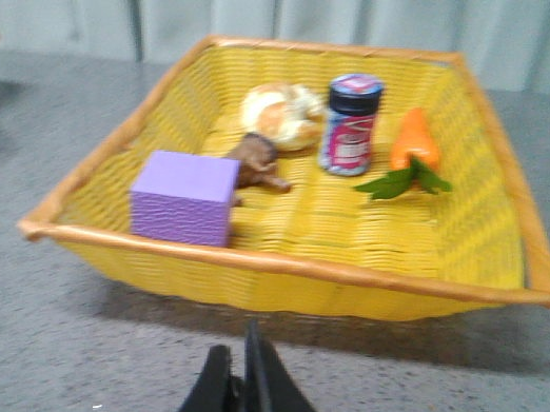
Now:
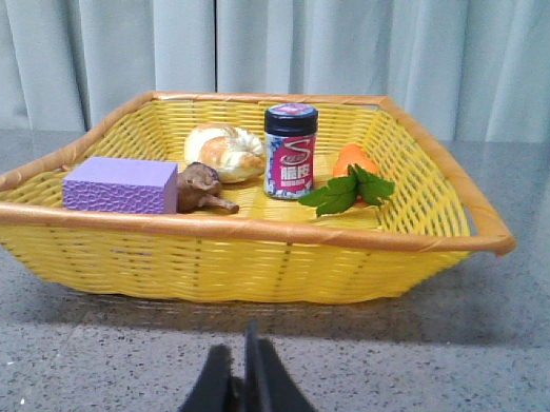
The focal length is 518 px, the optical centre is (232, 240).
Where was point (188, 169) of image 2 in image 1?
[244, 142]
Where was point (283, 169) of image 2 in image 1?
[341, 146]
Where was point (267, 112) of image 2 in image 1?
[330, 85]
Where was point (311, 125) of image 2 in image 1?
[374, 105]
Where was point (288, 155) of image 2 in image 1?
[347, 134]
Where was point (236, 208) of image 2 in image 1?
[289, 186]
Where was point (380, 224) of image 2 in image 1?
[433, 218]
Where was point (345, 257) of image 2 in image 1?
[394, 296]
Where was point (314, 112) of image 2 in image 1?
[379, 90]
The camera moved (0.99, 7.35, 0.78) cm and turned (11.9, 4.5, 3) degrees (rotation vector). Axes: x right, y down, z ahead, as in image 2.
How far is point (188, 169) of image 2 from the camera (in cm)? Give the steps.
Same point in image 1: (244, 142)
Lens distortion: small
With the camera's turn undone = (244, 142) rotated by (-11.9, -4.5, -3) degrees = (201, 251)
Shift in y = 251 − 169 = 82 px
Pixels from centre = 251 − 240 = 11 px
Depth = (focal length × move down − pixels from centre × move ahead) ÷ shift = (518 × 7.35 − 11 × 0.78) ÷ 82 = (3807.3 − 8.58) ÷ 82 = 3798.72 ÷ 82 = 46.3 cm
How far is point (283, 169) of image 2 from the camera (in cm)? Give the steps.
Same point in image 1: (341, 146)
Lens distortion: small
With the camera's turn undone = (341, 146) rotated by (-11.9, -4.5, -3) degrees = (295, 251)
Shift in y = 251 − 169 = 82 px
Pixels from centre = 251 − 240 = 11 px
Depth = (focal length × move down − pixels from centre × move ahead) ÷ shift = (518 × 7.35 − 11 × 0.78) ÷ 82 = (3807.3 − 8.58) ÷ 82 = 3798.72 ÷ 82 = 46.3 cm
